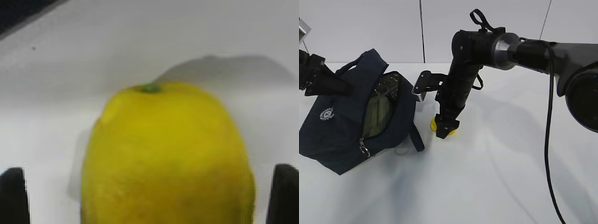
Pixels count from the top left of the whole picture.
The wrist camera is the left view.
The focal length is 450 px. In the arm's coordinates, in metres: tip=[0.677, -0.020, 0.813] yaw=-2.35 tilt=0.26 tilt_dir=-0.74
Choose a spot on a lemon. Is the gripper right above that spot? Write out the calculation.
Lemon: pixel (167, 206)
Going straight down, the gripper lands at: (145, 197)
Error right in the picture ≈ 0.005 m
Error up in the picture ≈ 0.001 m
Picture right, in the arm's axes = (cos(yaw), sin(yaw)) = (cos(-2.35), sin(-2.35)) = (-0.703, -0.711)
Picture up, in the arm's axes = (-sin(yaw), cos(yaw)) = (0.711, -0.703)
Move = error right * picture right + error up * picture up = 0.005 * (-0.703, -0.711) + 0.001 * (0.711, -0.703) = (-0.003, -0.004) m
Target = tip + move = (0.677, -0.020) + (-0.003, -0.004) = (0.674, -0.024) m
Distance to move = sqrt((-0.003)^2 + (-0.004)^2) = 0.005 m
Lined up (within 0.02 m)? 0.005 < 0.02, so yes
